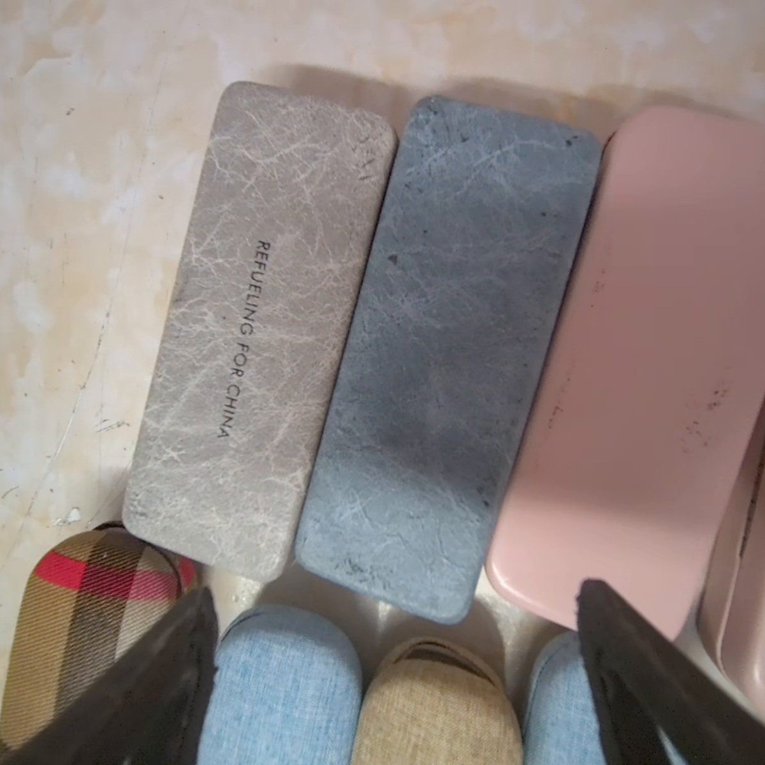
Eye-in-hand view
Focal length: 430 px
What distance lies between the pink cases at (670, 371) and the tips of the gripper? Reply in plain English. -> Distance from the fingertips to the pink cases at (670, 371): 12.0 cm.
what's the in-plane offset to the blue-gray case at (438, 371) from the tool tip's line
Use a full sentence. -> To face the blue-gray case at (438, 371) head-on, the hand should translate 1.6 cm right and 2.3 cm up.
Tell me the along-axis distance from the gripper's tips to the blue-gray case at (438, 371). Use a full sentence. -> The forward offset of the blue-gray case at (438, 371) from the gripper's fingertips along the gripper's axis is 7.3 cm.
